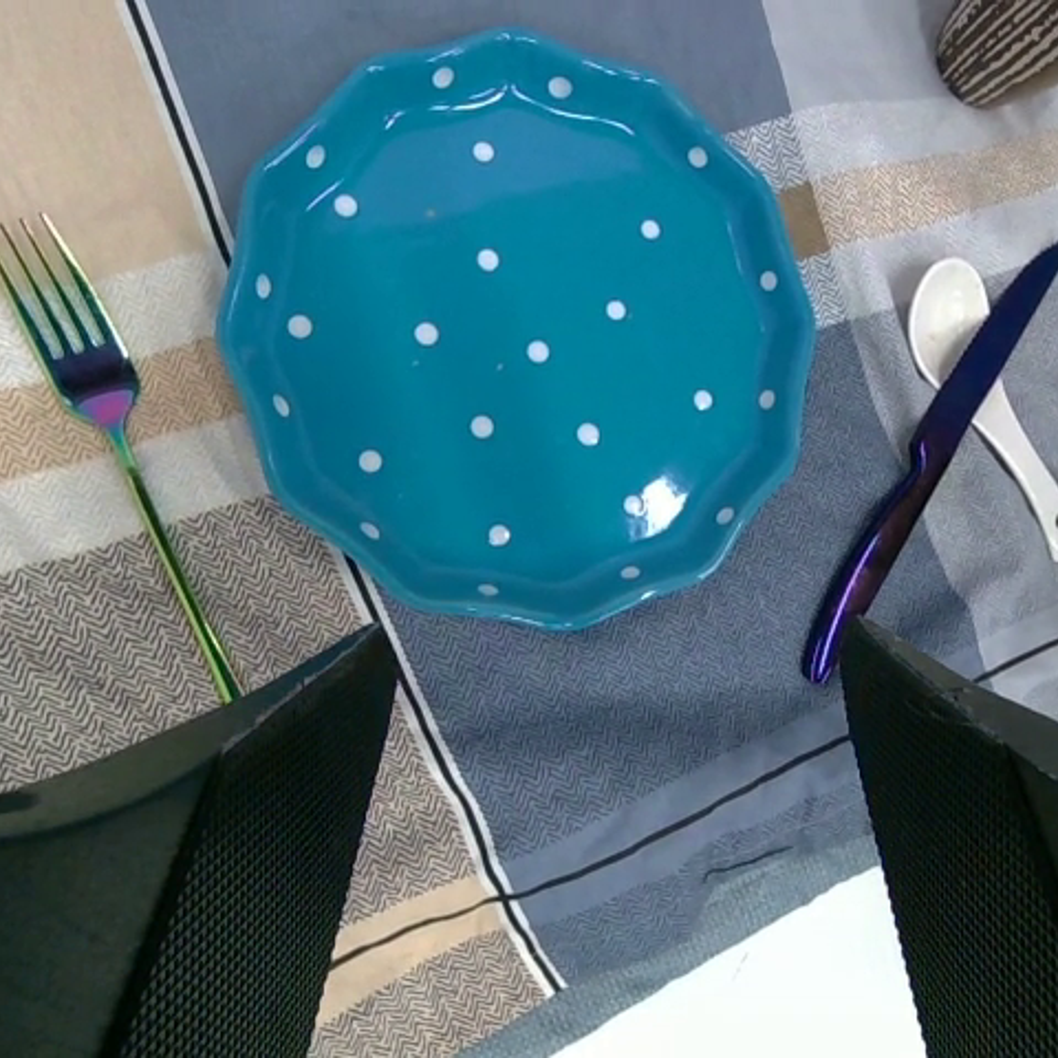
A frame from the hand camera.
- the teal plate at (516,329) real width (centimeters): 19.8
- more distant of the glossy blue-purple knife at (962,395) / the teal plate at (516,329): glossy blue-purple knife
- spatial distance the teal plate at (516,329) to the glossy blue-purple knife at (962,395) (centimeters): 18.5
